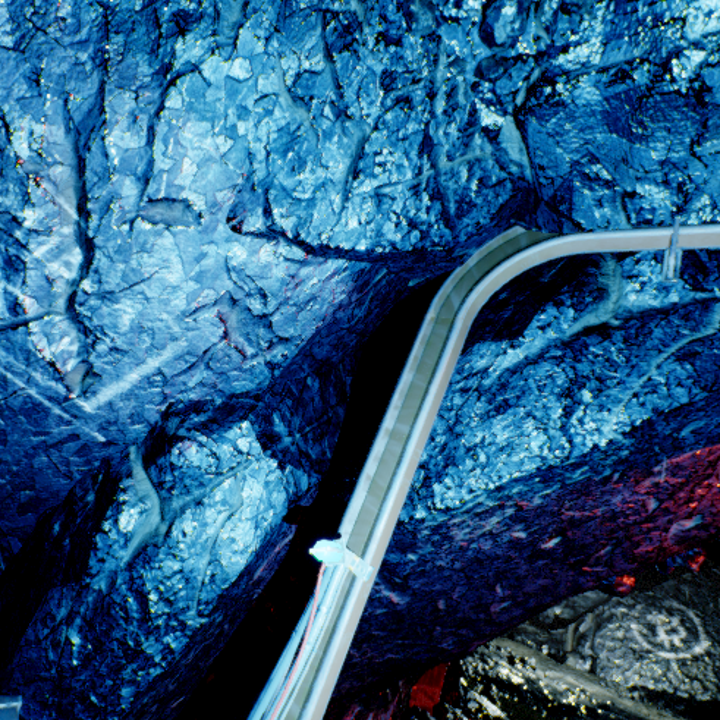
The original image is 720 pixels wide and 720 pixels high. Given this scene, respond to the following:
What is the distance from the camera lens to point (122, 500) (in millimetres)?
2141

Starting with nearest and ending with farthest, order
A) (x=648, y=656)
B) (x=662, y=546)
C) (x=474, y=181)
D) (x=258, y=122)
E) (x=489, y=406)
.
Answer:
(x=258, y=122), (x=474, y=181), (x=489, y=406), (x=662, y=546), (x=648, y=656)

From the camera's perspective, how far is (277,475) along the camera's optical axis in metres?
2.38

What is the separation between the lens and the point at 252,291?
2122 millimetres

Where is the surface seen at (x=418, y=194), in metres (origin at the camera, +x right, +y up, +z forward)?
(0.24, 0.70, 2.02)

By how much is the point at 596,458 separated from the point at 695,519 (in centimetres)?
102

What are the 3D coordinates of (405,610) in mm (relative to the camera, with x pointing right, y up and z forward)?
(276, -1573, 2942)

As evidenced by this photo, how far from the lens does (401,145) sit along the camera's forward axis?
6.24ft

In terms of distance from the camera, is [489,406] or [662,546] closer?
[489,406]

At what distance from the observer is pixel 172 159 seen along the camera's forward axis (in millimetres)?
1705

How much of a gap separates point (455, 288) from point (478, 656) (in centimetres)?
1136

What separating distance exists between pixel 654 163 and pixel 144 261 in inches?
80.1

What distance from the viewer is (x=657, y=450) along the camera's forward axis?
2.26 metres

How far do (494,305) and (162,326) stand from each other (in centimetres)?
164

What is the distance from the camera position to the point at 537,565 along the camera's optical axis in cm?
279

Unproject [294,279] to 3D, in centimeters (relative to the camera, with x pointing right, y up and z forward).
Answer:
(-31, 37, 215)

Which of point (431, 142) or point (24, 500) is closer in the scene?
point (431, 142)

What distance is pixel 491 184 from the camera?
7.03 feet

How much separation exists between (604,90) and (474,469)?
63.9 inches

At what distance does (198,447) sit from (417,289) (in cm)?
148

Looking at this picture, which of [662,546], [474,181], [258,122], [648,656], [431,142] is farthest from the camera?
[648,656]

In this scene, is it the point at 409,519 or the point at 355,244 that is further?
the point at 409,519

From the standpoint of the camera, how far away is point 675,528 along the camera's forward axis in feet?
9.17
